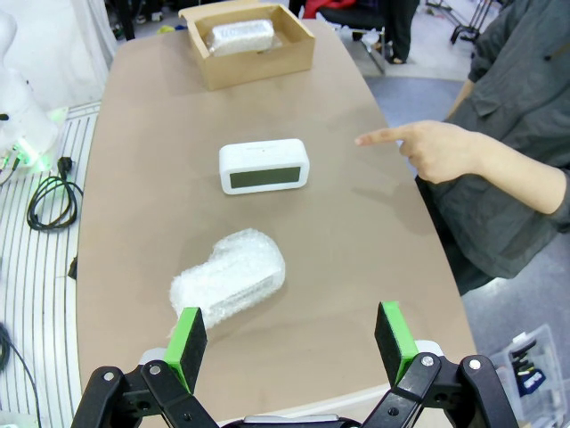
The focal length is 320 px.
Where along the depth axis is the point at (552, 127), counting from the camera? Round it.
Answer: roughly 37 cm
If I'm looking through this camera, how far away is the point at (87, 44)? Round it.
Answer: roughly 140 cm
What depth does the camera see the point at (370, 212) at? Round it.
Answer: roughly 53 cm
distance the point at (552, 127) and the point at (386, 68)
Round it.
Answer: roughly 207 cm
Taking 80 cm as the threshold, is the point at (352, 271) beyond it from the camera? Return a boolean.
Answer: false
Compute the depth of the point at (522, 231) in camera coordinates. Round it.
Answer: roughly 49 cm
